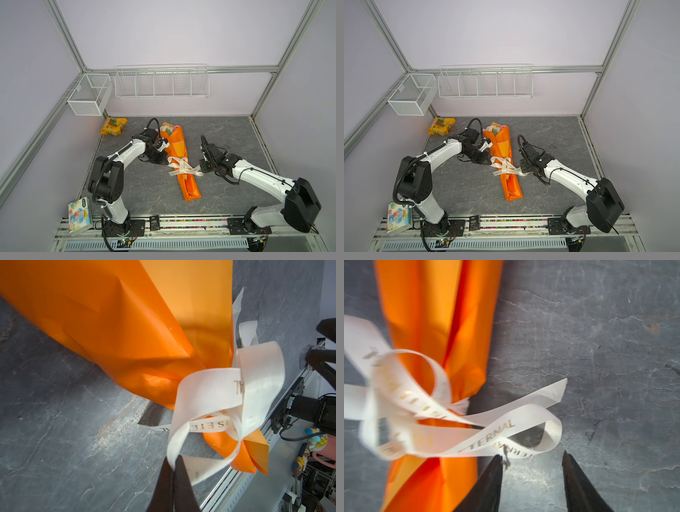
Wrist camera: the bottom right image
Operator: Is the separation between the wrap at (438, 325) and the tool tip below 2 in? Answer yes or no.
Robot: No
